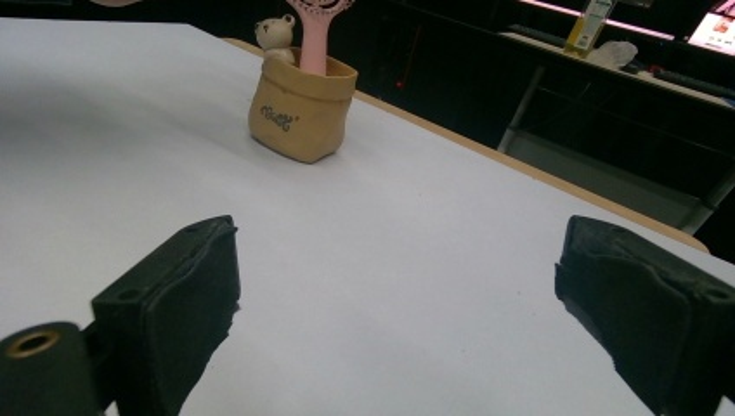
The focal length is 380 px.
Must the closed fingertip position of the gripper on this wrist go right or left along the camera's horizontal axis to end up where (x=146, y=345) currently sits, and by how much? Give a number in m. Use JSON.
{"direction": "left", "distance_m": 0.042}

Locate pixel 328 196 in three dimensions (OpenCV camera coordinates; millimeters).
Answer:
(-29, -9, 291)

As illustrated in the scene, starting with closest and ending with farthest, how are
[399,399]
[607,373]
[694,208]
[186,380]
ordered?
1. [186,380]
2. [399,399]
3. [607,373]
4. [694,208]

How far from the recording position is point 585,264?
0.266ft

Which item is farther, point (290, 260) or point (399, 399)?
point (290, 260)

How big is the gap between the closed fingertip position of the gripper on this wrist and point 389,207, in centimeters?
18.7

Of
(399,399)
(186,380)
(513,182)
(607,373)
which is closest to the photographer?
(186,380)

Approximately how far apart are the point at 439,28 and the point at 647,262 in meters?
1.266

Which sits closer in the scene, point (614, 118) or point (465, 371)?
point (465, 371)

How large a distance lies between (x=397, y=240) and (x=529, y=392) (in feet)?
0.396

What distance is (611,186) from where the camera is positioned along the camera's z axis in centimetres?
155.8

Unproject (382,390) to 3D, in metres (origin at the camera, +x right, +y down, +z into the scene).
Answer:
(0.007, 0.081, 0.166)

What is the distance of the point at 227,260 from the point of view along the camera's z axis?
84 mm

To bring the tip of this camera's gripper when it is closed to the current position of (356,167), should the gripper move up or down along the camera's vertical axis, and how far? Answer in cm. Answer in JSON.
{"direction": "up", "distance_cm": 4.3}

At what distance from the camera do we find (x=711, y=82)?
1266mm

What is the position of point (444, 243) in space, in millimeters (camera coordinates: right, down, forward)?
(56, 26, 274)

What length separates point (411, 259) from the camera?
0.251 m

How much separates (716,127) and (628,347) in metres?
1.800

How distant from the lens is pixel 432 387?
17.4cm

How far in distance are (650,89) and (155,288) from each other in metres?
1.202

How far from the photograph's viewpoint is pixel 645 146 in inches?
58.46

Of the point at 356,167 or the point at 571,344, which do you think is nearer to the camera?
the point at 571,344

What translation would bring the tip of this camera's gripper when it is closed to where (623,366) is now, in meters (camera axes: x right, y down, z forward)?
(0.041, 0.024, -0.040)

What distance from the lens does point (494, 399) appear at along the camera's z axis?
0.576 feet

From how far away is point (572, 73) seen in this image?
1051mm

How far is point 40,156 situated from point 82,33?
1.043 ft

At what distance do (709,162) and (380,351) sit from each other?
1761 millimetres
